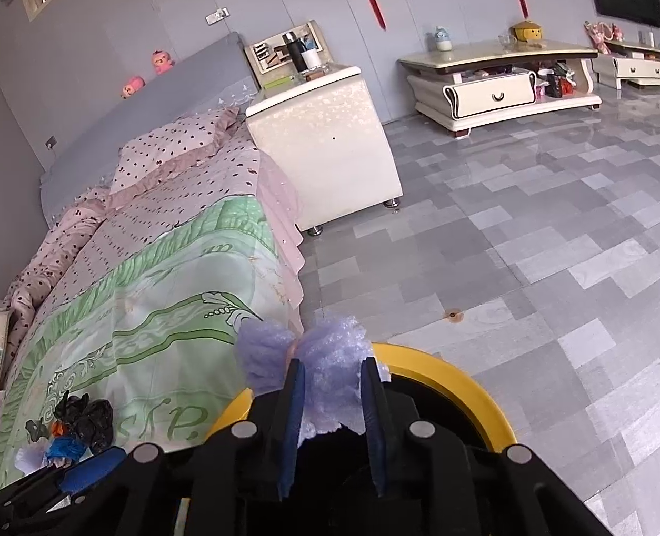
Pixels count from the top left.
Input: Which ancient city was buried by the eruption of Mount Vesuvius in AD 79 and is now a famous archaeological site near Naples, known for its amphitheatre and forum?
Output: Pompeii
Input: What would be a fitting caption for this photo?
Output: A gripper holds a crumpled lilac wad over a yellow-rimmed bin beside a bed.
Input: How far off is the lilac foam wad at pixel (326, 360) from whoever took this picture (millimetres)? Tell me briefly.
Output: 134 millimetres or so.
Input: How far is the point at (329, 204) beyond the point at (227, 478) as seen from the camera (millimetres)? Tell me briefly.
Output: It's 1243 millimetres deeper.
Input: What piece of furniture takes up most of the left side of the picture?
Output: It is a bed with patterned covers.
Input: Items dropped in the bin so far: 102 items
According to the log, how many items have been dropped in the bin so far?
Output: 102 items
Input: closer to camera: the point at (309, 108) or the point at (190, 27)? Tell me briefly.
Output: The point at (309, 108), by the look of it.
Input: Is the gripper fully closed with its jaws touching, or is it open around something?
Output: The gripper is partly open, with its jaws apart around a crumpled pale purple wad.
